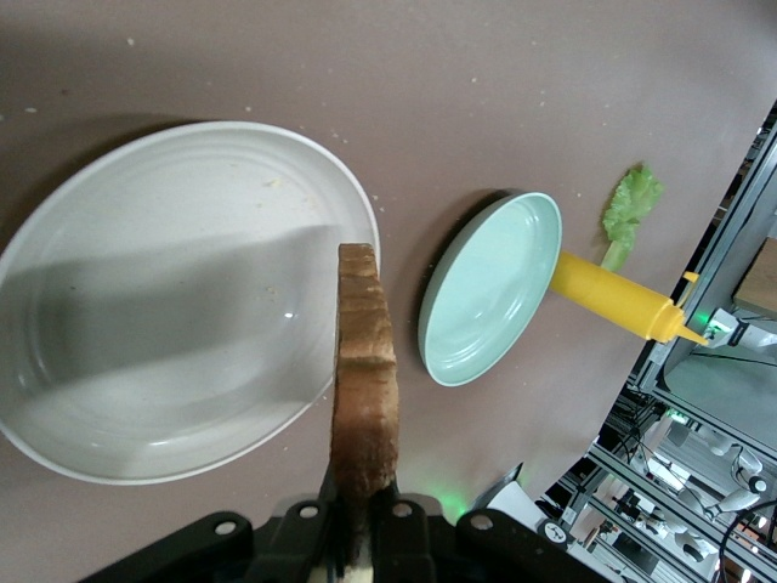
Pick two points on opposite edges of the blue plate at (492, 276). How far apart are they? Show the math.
Real span ≈ 19.6 cm
Edge pixels: (433, 377), (542, 194)
Span in the image = √((542 - 433)² + (377 - 194)²) = 213 px
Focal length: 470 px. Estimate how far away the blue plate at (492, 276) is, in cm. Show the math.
Depth = focal length · real span / span in the image = 470 · 19.6 / 213 = 43.2 cm
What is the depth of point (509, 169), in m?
0.413
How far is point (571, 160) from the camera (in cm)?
49.1
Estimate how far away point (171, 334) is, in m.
0.248
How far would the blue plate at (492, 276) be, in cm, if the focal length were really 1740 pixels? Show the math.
Depth = focal length · real span / span in the image = 1740 · 19.6 / 213 = 160.1 cm
